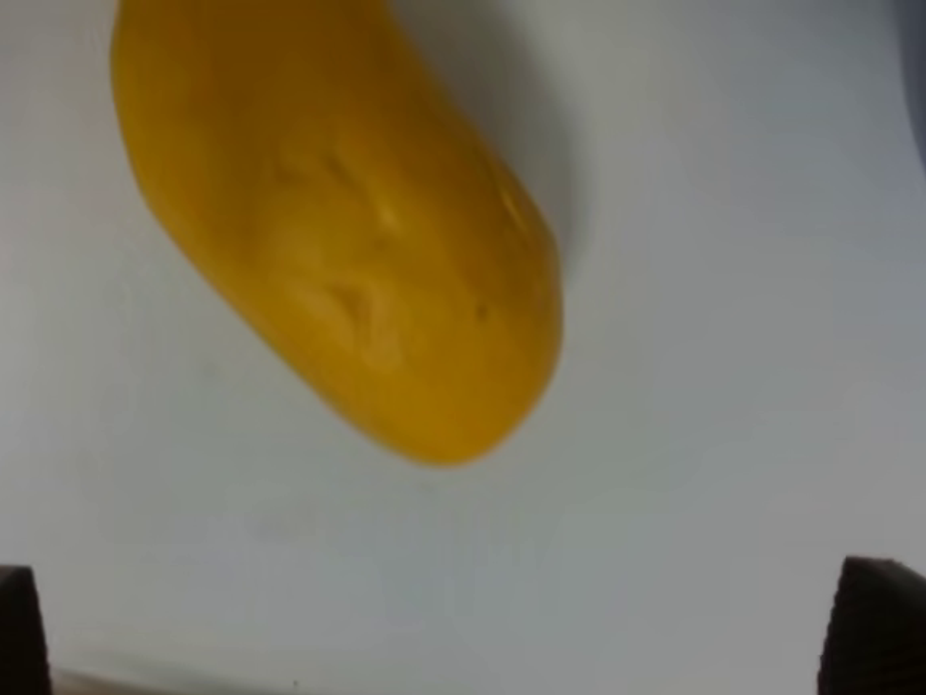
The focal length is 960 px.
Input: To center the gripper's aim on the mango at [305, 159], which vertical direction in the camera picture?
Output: up
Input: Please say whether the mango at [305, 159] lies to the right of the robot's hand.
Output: No
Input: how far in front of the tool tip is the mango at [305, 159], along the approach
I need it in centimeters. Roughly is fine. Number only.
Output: 6
